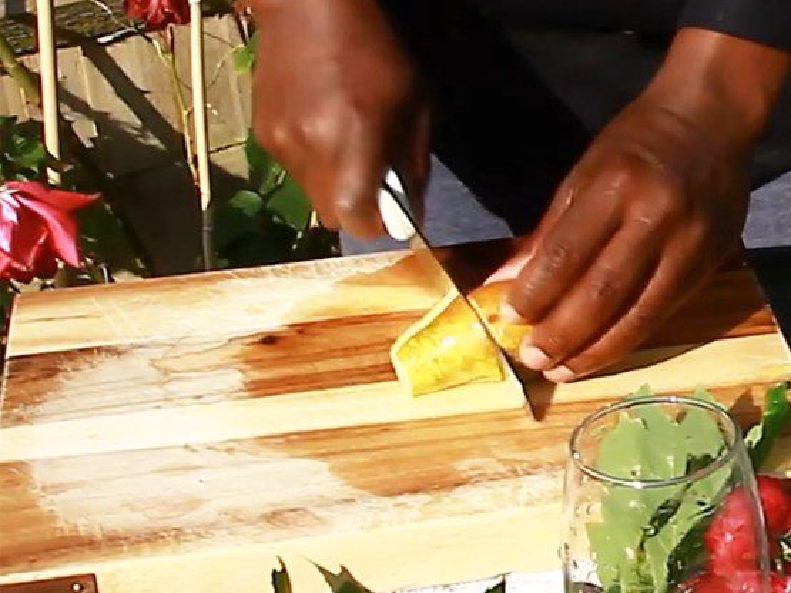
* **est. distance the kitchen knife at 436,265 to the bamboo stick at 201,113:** 0.60m
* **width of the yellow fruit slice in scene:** 0.04m
